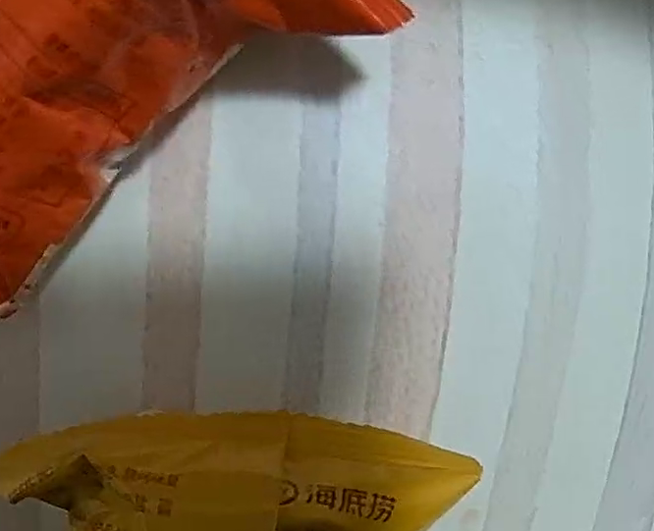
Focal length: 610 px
Measured in 3D, the distance from the point at (62, 138) to the point at (401, 282) is 6 centimetres.
Seen from the camera, the point at (560, 69) lies at a depth of 11 centimetres.
The image puts the point at (86, 393) at a depth of 11 centimetres.
The camera is separated from the point at (62, 138) by 9 centimetres.
Looking through the camera, the point at (517, 162) is about 11 centimetres away.
